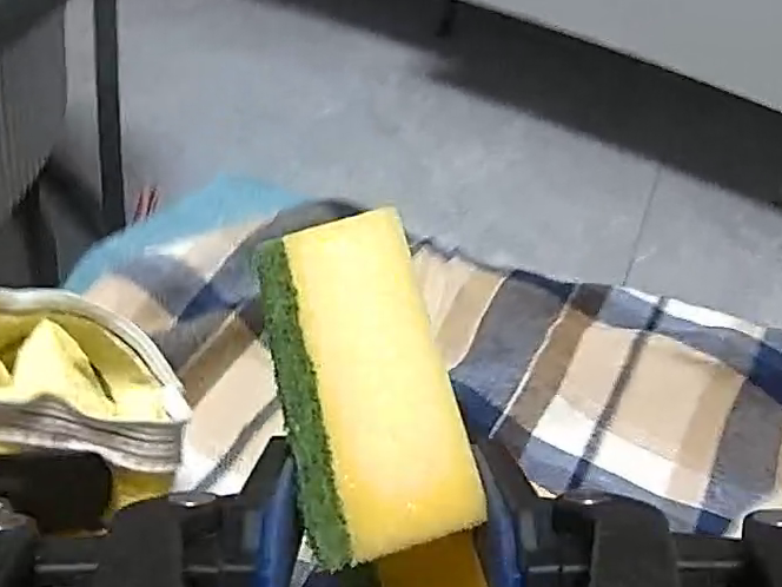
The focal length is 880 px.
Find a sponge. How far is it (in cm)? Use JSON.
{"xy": [372, 422], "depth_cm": 12.6}
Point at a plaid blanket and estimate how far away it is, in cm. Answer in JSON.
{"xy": [680, 406], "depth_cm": 32.7}
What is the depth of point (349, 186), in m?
1.055
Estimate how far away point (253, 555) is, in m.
0.097
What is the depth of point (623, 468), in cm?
30.8
